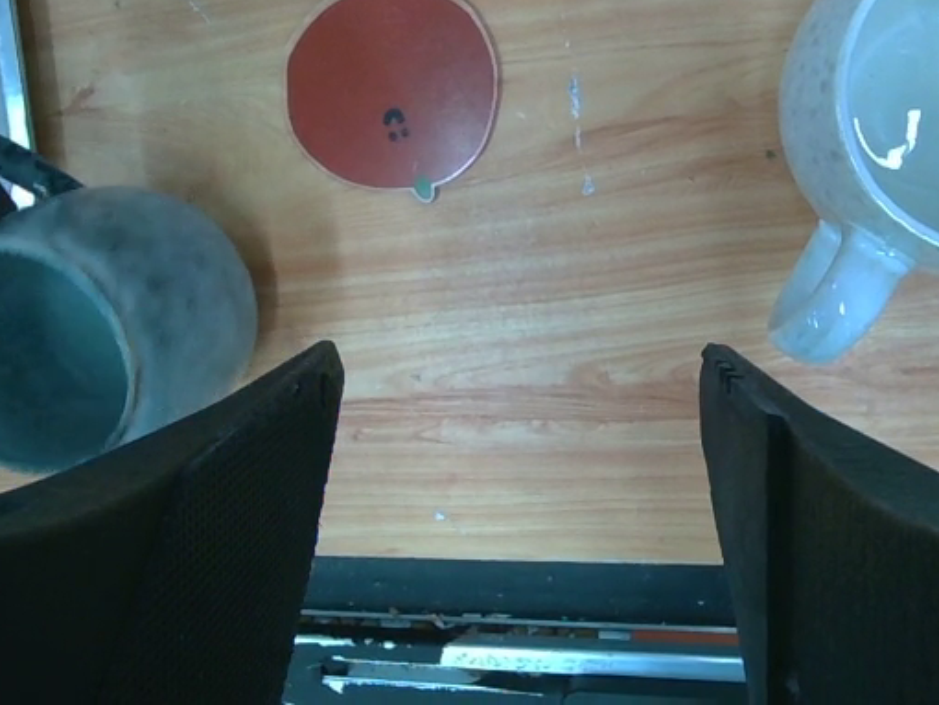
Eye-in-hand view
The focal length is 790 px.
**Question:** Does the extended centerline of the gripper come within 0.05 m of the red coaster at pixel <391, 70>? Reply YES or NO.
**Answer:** NO

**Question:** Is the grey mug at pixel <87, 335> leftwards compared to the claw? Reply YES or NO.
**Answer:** YES

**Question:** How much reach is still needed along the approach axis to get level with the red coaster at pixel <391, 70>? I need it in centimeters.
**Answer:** 16.6

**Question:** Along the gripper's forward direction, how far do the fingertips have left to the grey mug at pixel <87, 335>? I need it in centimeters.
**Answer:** 8.1

